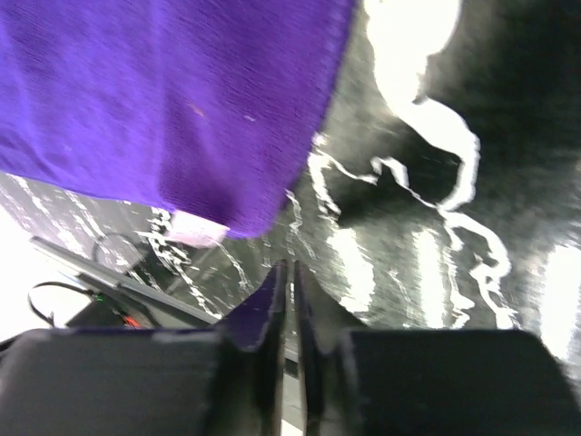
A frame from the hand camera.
Which of these two is further from the camera: the spot at pixel (x=325, y=259), the spot at pixel (x=556, y=222)?
a) the spot at pixel (x=325, y=259) b) the spot at pixel (x=556, y=222)
a
Depth reading at the spot at pixel (x=14, y=192)?
a) 95 cm b) 46 cm c) 194 cm d) 23 cm
b
Between the spot at pixel (x=524, y=38) and the spot at pixel (x=285, y=121), what's closest to the camera?
a) the spot at pixel (x=285, y=121) b) the spot at pixel (x=524, y=38)
b
